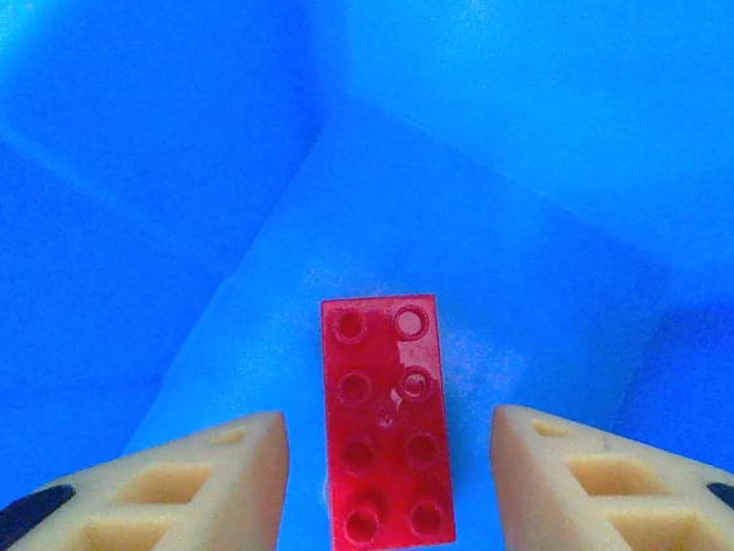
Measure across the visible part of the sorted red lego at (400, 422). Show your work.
True span ≈ 3.0 cm
Opposite edges: (326, 427), (445, 419)
Span in the image = √((445 - 326)² + (427 - 419)²) = 119 px
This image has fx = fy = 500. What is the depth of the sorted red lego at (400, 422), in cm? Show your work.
Depth = focal length · true span / span in the image = 500 · 3.0 / 119 = 12.6 cm
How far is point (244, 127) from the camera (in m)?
0.115
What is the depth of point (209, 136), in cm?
10.3
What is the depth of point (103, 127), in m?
0.075
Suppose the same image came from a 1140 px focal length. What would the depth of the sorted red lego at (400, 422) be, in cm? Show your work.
Depth = focal length · true span / span in the image = 1140 · 3.0 / 119 = 28.7 cm
